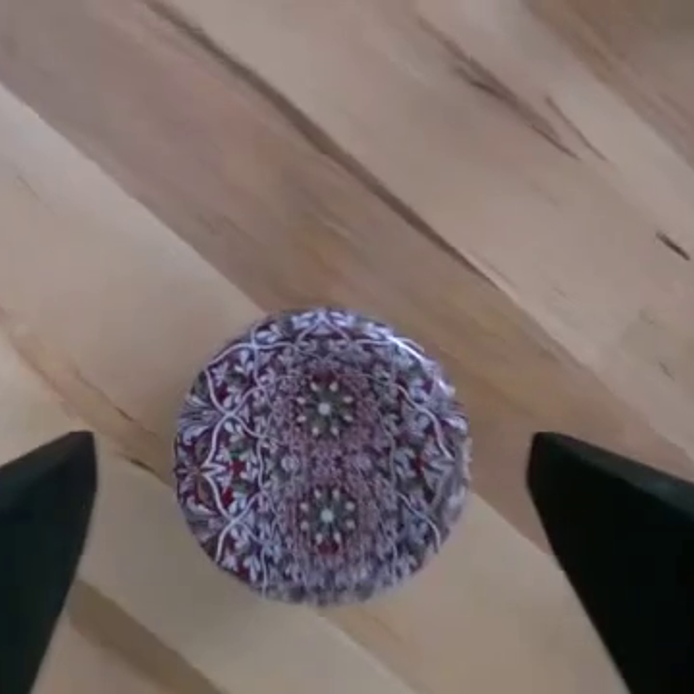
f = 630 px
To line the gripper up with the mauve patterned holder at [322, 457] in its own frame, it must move 0.008 m down.
